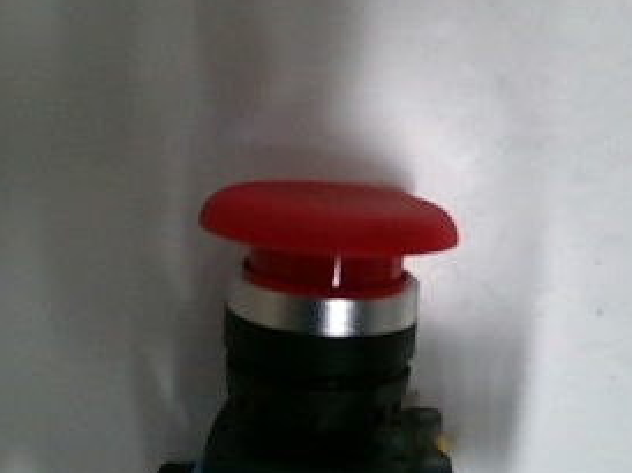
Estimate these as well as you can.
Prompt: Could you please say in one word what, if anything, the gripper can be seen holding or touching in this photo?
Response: Nothing

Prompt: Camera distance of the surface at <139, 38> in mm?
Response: 154 mm.

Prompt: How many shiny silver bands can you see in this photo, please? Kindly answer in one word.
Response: One

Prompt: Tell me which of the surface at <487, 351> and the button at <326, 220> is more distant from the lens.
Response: The surface at <487, 351>.

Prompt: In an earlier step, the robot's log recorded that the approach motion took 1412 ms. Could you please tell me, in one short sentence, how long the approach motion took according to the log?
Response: The approach motion took 1412 ms.

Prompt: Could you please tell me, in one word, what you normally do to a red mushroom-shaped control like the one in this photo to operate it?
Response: Press

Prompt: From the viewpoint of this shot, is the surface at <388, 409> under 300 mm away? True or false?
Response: True.

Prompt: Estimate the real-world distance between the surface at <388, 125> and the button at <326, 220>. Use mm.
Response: 30 mm.

